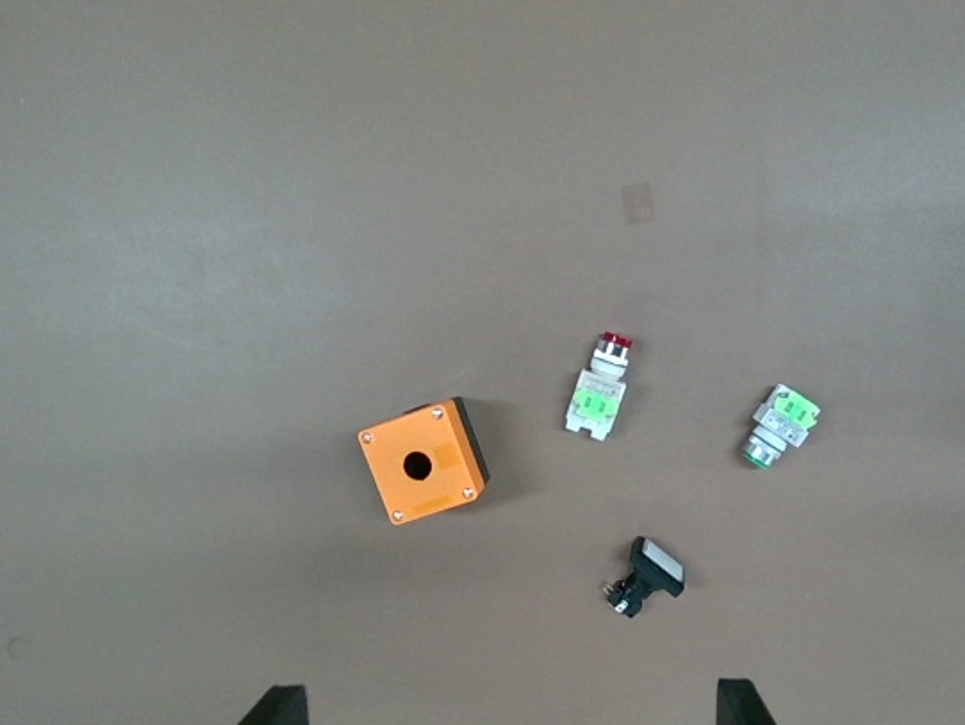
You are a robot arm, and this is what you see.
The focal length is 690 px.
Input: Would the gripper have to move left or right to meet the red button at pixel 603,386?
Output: right
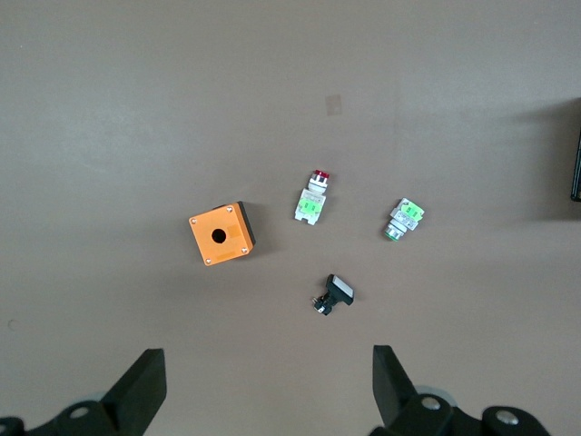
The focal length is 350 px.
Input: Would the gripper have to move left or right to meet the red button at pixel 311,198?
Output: right
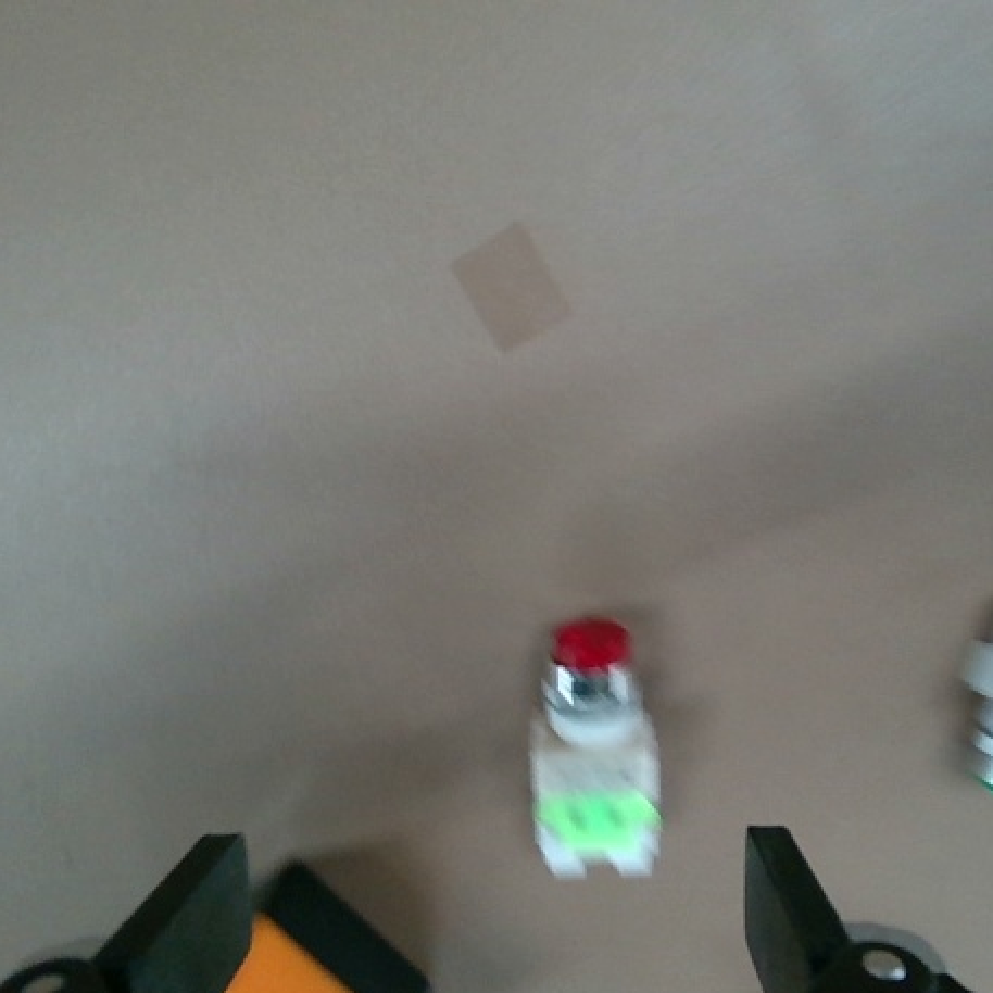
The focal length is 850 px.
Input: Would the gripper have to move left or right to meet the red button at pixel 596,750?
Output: right
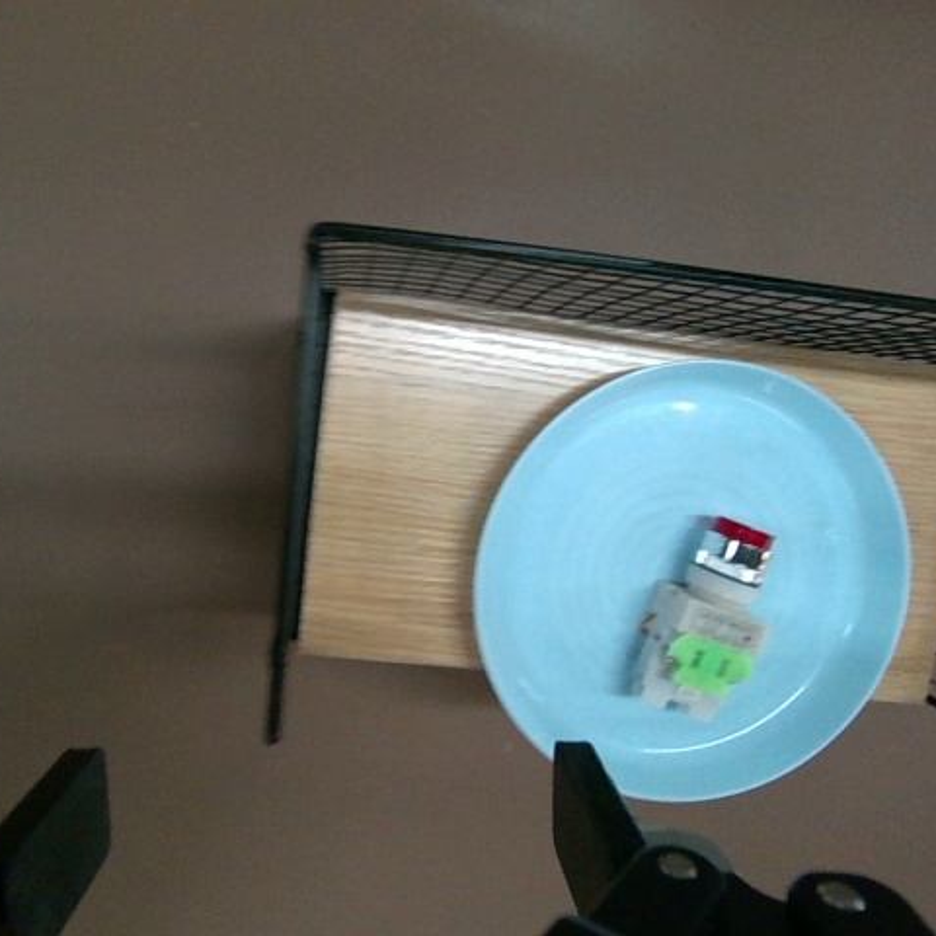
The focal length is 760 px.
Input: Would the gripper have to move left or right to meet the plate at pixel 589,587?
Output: right
